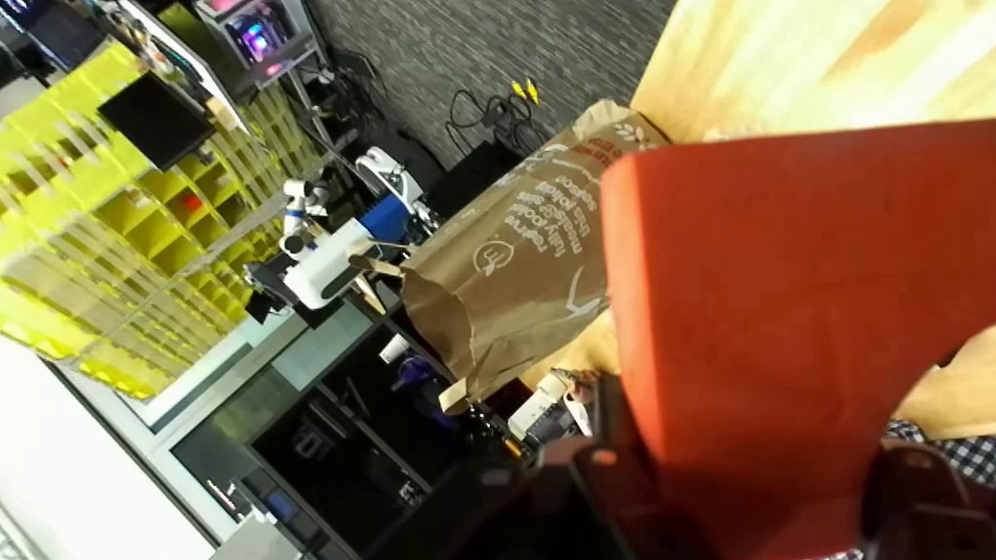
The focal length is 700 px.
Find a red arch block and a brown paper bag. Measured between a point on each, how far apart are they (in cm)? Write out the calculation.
Red arch block: at (823, 253), depth ≈ 11.5 cm
Brown paper bag: at (502, 277), depth ≈ 79.6 cm
Offset across the image ≈ 15.1 cm
Depth offset = 79.6 - 11.5 = 68.1 cm
Total distance = sqrt(offset across the image^2 + depth offset^2) = sqrt(15.1^2 + 68.1^2) = 69.8 cm
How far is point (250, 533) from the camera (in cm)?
310.5
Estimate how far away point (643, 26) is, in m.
2.295
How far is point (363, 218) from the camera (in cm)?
456.5
